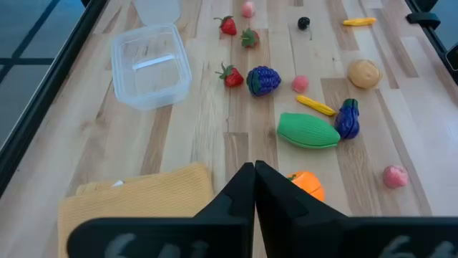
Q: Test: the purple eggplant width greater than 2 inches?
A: No
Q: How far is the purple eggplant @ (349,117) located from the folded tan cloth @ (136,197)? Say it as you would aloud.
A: Twelve inches
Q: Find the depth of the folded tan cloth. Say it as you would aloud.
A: Eleven inches
